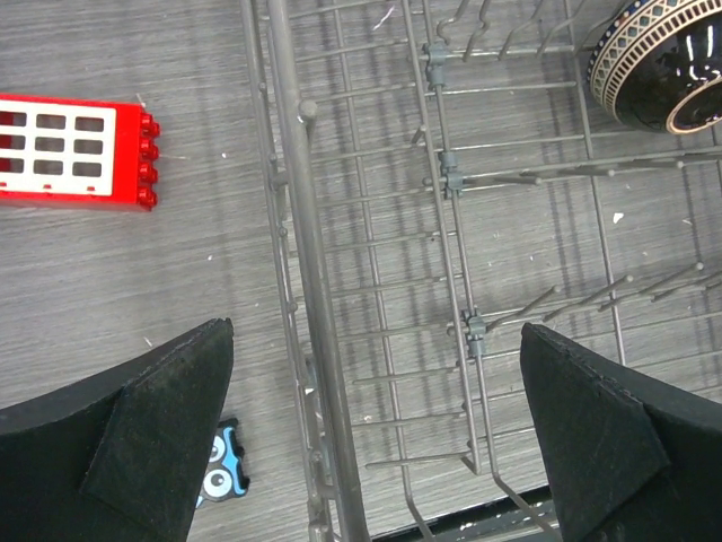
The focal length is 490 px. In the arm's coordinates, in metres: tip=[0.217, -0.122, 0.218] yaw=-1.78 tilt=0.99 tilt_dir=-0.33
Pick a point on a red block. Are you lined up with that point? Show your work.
Red block: pixel (62, 151)
Where the gripper would land, going straight down: (326, 328)
Gap right in the picture: about -0.165 m
Gap up in the picture: about 0.107 m
Picture right, in the arm's axes = (cos(yaw), sin(yaw)) = (cos(-1.78), sin(-1.78)) = (-0.208, -0.978)
Picture up, in the arm's axes = (-sin(yaw), cos(yaw)) = (0.978, -0.208)
Move = gap right * picture right + gap up * picture up = -0.165 * (-0.208, -0.978) + 0.107 * (0.978, -0.208) = (0.139, 0.139) m
Goal = tip + move = (0.217, -0.122) + (0.139, 0.139) = (0.356, 0.017) m
Distance to move = sqrt(0.139^2 + 0.139^2) = 0.197 m
Lined up (within 0.02 m)? 0.197 >= 0.02, so no
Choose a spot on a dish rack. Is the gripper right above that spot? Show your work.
Dish rack: pixel (477, 211)
Where the gripper would land, going straight down: (326, 328)
Gap right in the picture: about 0.113 m
Gap up in the picture: about 0.088 m
Picture right, in the arm's axes = (cos(yaw), sin(yaw)) = (cos(-1.78), sin(-1.78)) = (-0.208, -0.978)
Picture up, in the arm's axes = (-sin(yaw), cos(yaw)) = (0.978, -0.208)
Move = gap right * picture right + gap up * picture up = 0.113 * (-0.208, -0.978) + 0.088 * (0.978, -0.208) = (0.063, -0.129) m
Goal = tip + move = (0.217, -0.122) + (0.063, -0.129) = (0.280, -0.251) m
Distance to move = sqrt(0.063^2 + (-0.129)^2) = 0.144 m
Lined up (within 0.02 m)? 0.144 >= 0.02, so no
